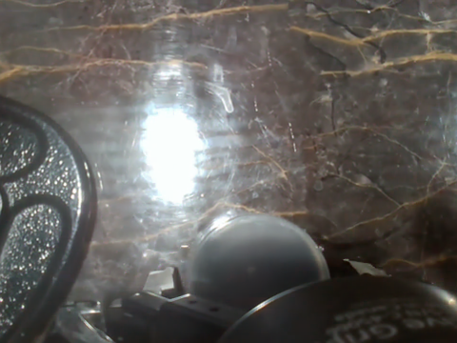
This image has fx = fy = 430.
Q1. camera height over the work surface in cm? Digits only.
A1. 21.6

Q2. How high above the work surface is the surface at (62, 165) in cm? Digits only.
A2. 1.5

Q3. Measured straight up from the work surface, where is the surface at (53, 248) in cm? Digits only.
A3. 1.6

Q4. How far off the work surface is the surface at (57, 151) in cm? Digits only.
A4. 1.5

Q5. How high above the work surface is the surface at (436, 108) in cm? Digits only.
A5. 0.0

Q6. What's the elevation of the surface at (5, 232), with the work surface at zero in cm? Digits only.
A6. 1.6

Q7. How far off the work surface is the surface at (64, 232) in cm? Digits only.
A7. 1.6

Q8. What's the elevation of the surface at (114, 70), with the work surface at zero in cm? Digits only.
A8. 0.0

